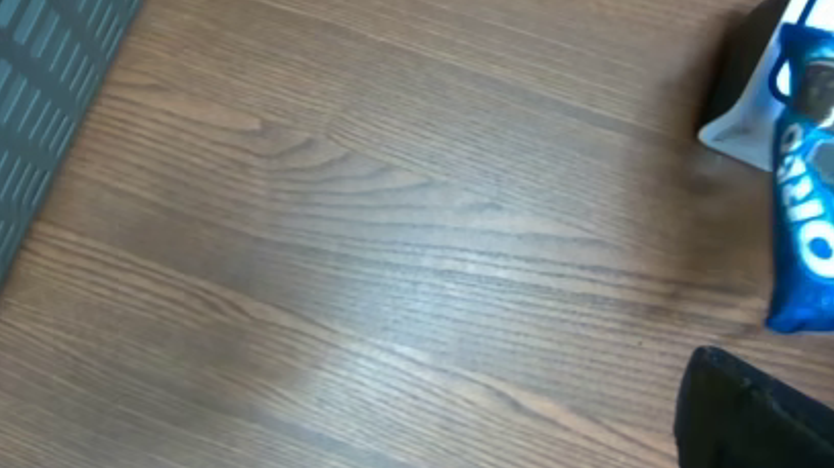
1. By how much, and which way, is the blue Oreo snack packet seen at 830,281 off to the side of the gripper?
Right by 26.6 centimeters
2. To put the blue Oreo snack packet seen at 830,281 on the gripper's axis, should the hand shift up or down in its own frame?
Down
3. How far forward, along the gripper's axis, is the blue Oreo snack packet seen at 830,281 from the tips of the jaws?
20.6 centimeters
